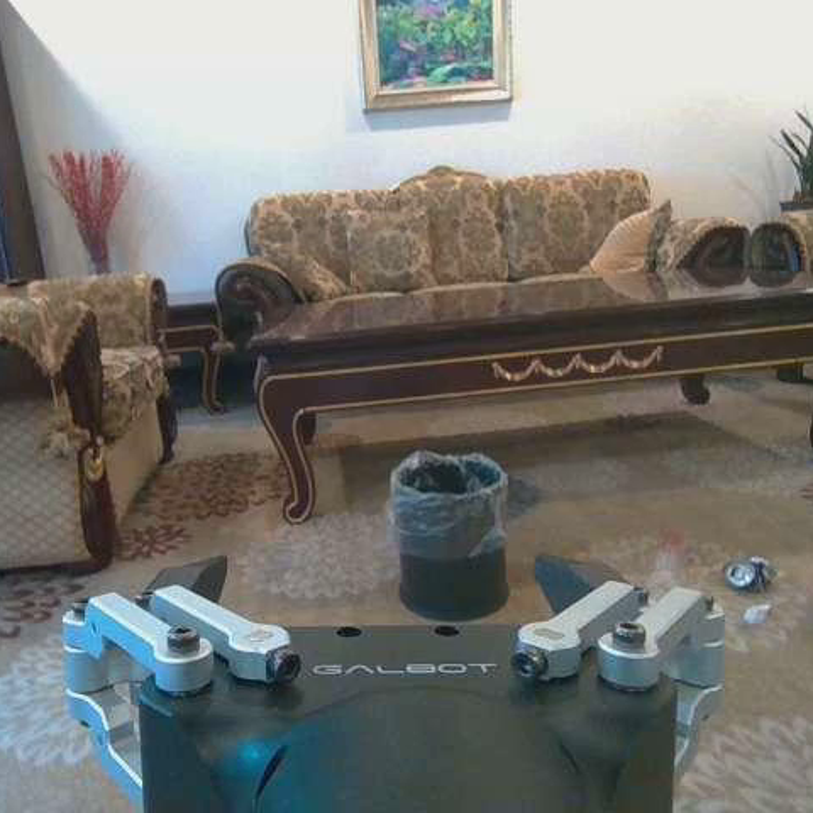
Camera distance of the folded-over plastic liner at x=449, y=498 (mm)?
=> Approximately 1232 mm.
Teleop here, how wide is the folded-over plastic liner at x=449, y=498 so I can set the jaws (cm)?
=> Approximately 21.1 cm.
